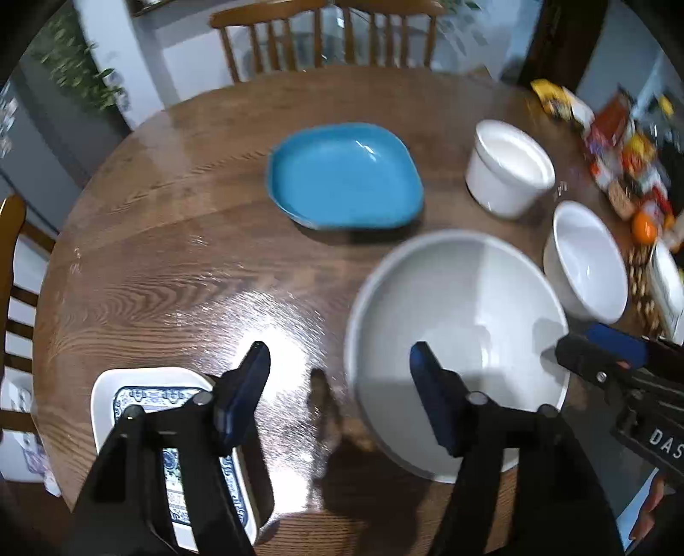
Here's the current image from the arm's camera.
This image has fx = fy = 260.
Question: Is the large grey-white bowl at x=463, y=334 nearer to the point the photo was taken from than the blue square plate at x=346, y=176? (yes/no)
Answer: Yes

Question: From the camera's point of view, which is nearer: the round wooden table at x=171, y=241 or the blue-patterned white plate at x=158, y=398?
Answer: The blue-patterned white plate

Question: Give me the range from the camera to the point at x=138, y=267. A rough figure will do.
Answer: 8 inches

Question: Would you say the point at x=340, y=144 sits under 6 inches away from the camera? (yes/no)
Answer: No

Question: Of the point at x=338, y=180 and the point at x=558, y=318, which sits deeper in the scene?
Answer: The point at x=338, y=180

Question: What distance separates the blue-patterned white plate at x=158, y=398 from the blue square plate at x=346, y=176? A rough figure will do.
Answer: 10 inches

Question: Please identify which of the point at x=140, y=392 and the point at x=519, y=147 is nearest the camera.
Answer: The point at x=140, y=392

Question: Estimate the true distance between the large grey-white bowl at x=463, y=334 and the point at x=338, y=180. A rough figure will do.
Answer: 7 inches

